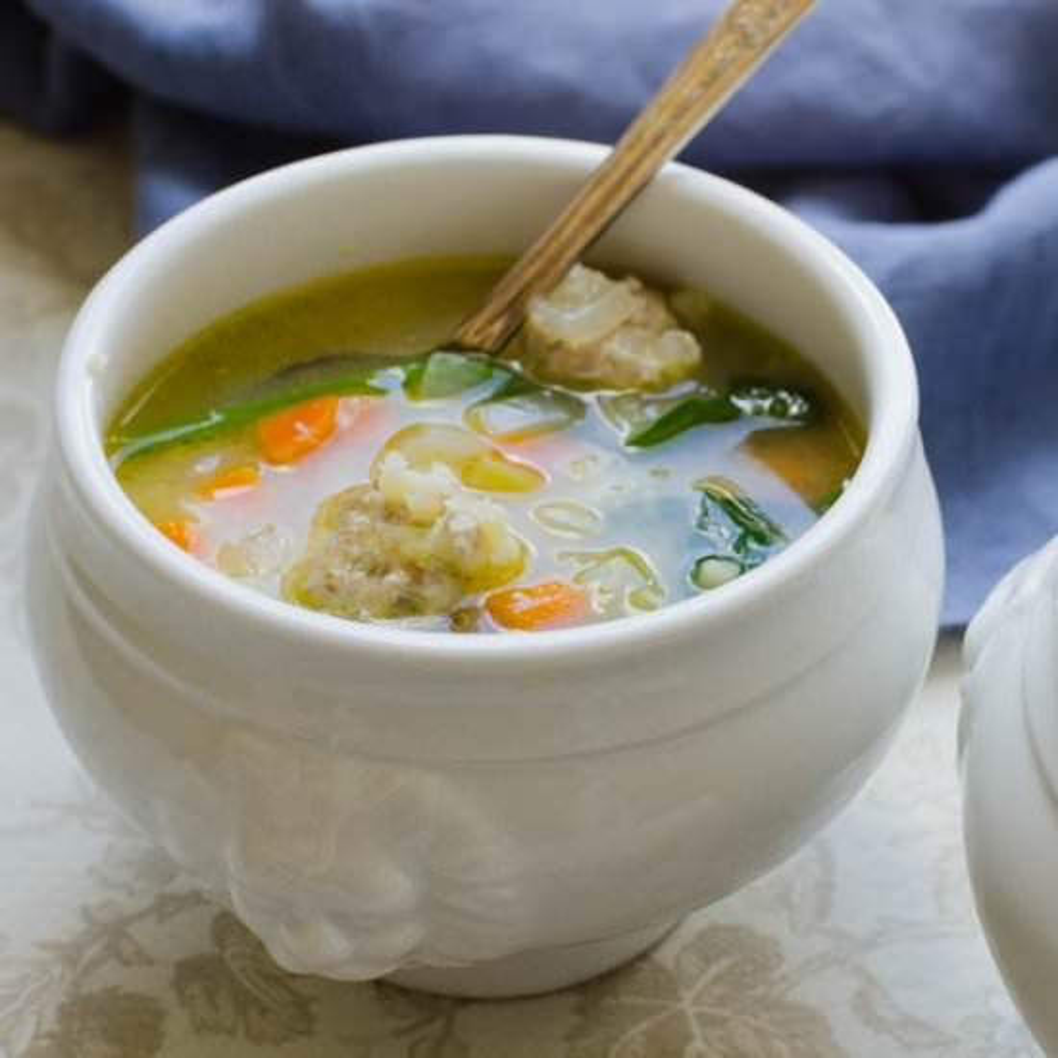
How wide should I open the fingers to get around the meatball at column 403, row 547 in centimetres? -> 3.0
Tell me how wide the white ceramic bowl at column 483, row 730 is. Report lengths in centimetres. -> 11.7
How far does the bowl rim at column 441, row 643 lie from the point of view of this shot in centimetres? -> 42.8
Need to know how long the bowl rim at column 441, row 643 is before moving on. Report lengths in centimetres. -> 11.4
